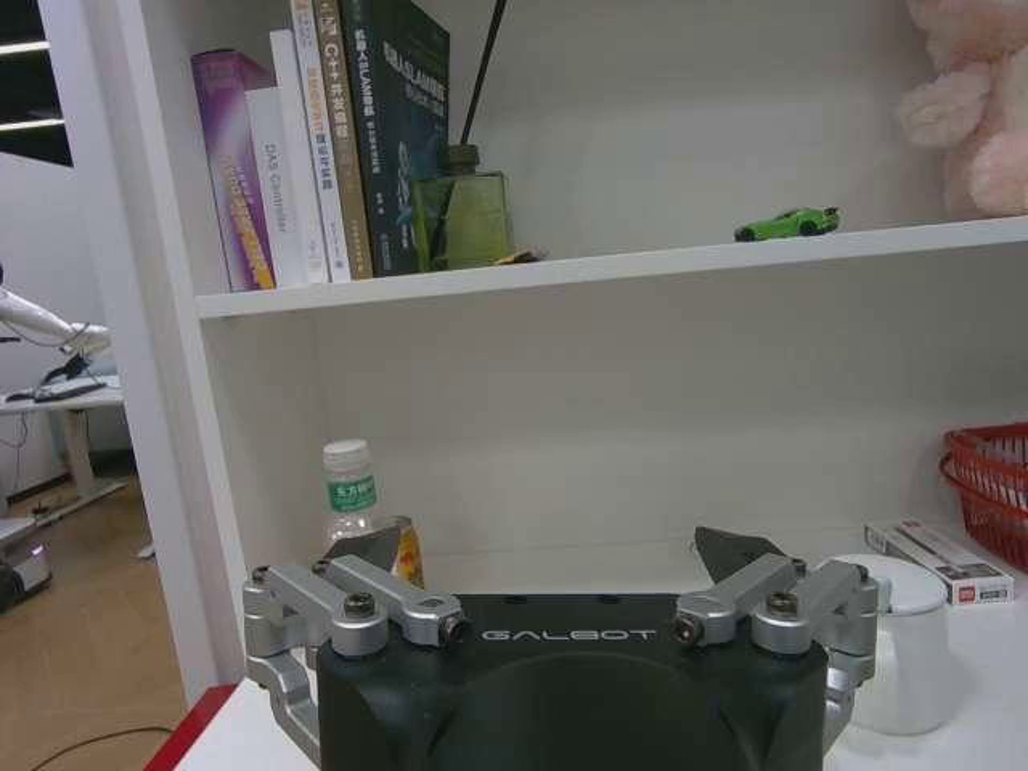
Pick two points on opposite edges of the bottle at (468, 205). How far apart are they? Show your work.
Real span ≈ 8.8 cm
Opposite edges: (415, 211), (506, 201)
Span in pixels = √((506 − 415)² + (211 − 201)²) = 92 px
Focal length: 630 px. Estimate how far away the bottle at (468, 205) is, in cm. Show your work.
Distance = focal length × real span ÷ span in pixels = 630 × 8.8 ÷ 92 = 60.3 cm
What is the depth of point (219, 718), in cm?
52.6
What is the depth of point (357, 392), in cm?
77.1
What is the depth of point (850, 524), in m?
0.763
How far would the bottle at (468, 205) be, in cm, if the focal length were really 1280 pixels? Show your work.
Distance = focal length × real span ÷ span in pixels = 1280 × 8.8 ÷ 92 = 122.4 cm
